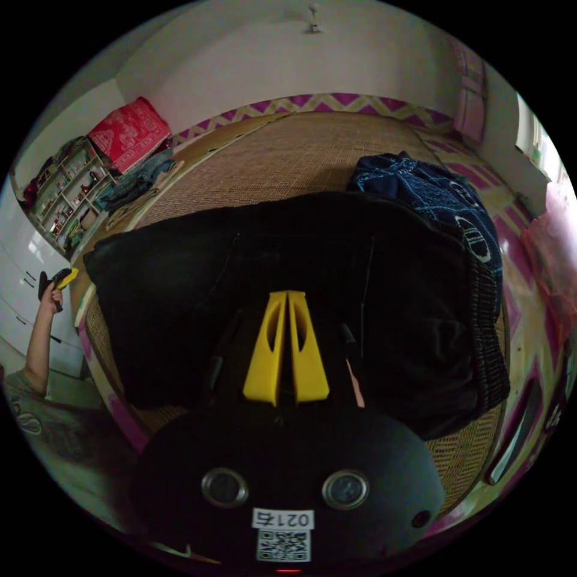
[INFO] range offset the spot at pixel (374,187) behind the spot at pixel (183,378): 5.2 cm
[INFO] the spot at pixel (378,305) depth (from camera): 19.3 cm
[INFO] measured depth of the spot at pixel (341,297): 21.2 cm
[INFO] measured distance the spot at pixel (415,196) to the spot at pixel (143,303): 58.8 cm
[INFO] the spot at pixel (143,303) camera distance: 27.6 cm
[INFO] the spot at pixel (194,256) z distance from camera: 31.1 cm
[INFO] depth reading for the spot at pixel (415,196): 24.4 cm
